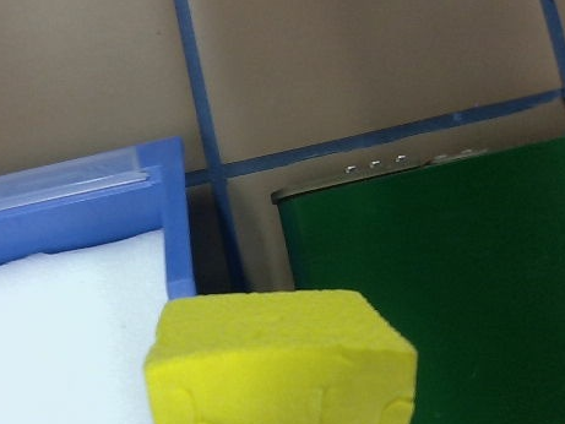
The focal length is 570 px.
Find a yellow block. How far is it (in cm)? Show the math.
Position in the image: (282, 391)
Edge pixels: (153, 419), (409, 419)
Size in pixels = 409 - 153 = 256 px
Actual size ~ 5.8 cm
Distance = focal length * actual size / size in pixels = 570 * 5.8 / 256 = 12.9 cm
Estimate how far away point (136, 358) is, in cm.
33.7
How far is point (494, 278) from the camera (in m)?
0.295
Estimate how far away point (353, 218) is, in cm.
29.5
